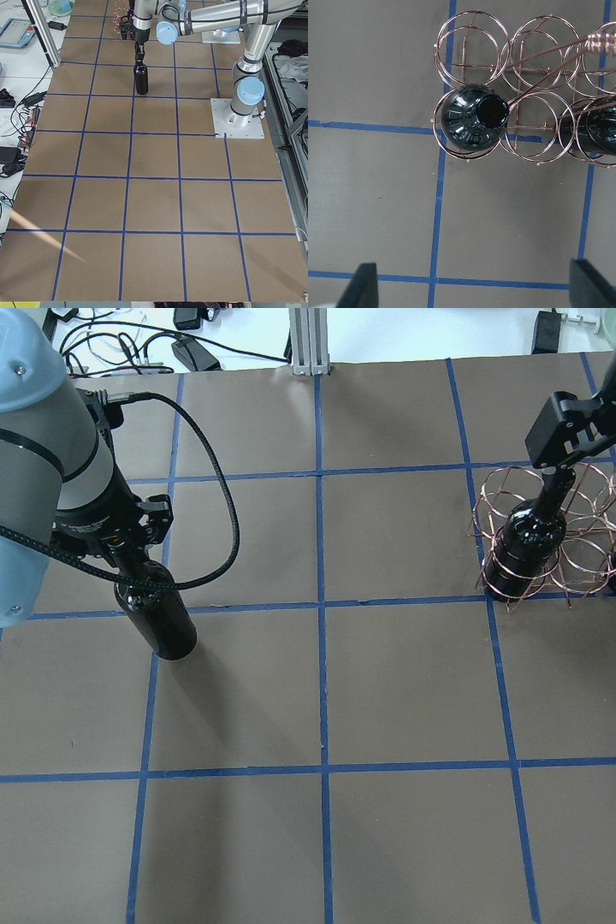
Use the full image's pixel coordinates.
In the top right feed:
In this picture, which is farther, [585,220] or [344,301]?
[585,220]

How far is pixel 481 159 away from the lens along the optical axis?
0.49 metres

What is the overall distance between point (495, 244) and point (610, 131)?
0.854ft

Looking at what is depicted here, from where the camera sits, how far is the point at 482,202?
1.647 ft

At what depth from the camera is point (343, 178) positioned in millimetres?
482

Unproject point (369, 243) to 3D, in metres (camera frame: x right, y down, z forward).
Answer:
(-0.146, 0.142, 0.496)

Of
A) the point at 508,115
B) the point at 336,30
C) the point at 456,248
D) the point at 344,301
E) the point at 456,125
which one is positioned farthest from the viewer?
the point at 456,248

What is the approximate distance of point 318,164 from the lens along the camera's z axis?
0.48 meters

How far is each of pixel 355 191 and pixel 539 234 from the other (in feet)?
0.99

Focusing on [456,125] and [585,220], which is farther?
[585,220]

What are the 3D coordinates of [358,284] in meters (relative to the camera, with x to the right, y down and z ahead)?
(-0.041, 0.051, 0.122)

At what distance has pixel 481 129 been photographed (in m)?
0.25

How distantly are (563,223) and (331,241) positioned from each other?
371mm

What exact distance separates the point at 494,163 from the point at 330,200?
10.30 inches

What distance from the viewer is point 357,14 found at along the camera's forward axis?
45.8cm

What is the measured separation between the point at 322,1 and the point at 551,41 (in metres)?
0.35

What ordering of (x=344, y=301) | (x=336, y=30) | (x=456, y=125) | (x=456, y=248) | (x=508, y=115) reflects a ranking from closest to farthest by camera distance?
1. (x=344, y=301)
2. (x=508, y=115)
3. (x=456, y=125)
4. (x=336, y=30)
5. (x=456, y=248)

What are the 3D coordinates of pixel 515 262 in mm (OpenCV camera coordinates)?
(86, 176, 516)

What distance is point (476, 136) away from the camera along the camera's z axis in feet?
1.05

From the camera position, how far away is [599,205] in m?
0.52

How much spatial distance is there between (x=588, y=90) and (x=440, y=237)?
0.33 meters

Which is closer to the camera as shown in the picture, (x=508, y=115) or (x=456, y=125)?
(x=508, y=115)

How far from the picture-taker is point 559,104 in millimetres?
494
